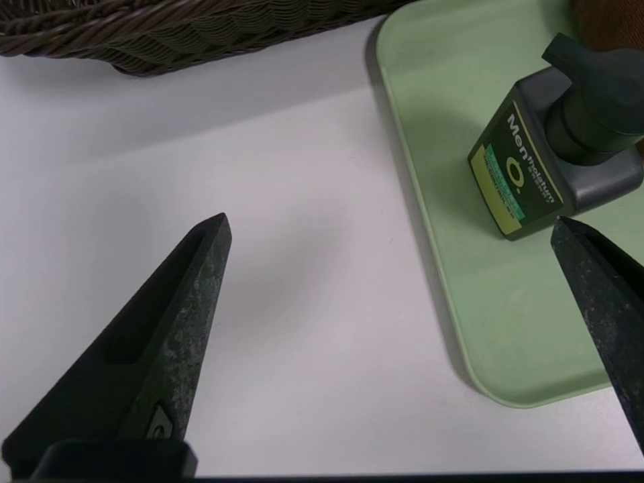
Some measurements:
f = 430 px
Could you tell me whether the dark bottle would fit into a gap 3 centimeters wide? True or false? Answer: False.
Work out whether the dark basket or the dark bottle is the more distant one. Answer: dark basket
